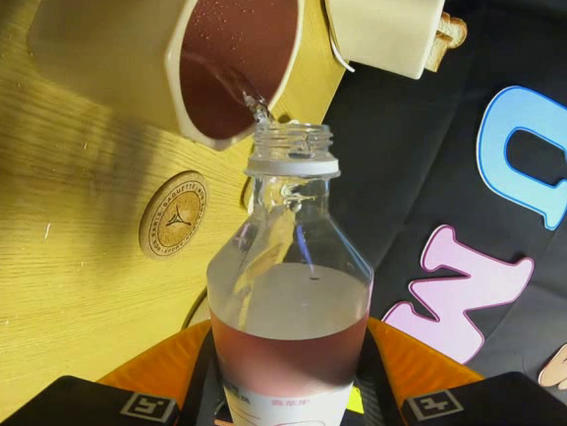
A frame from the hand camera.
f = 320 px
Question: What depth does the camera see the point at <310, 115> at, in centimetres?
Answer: roughly 54.9 cm

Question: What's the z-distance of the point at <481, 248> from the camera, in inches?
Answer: roughly 23.6 in

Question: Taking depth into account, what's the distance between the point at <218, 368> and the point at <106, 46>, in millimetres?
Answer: roughly 133 mm

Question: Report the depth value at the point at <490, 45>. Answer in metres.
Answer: roughly 0.543 m

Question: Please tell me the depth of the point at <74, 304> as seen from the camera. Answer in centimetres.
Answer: roughly 17.3 cm

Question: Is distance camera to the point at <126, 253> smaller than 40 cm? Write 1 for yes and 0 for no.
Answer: 1

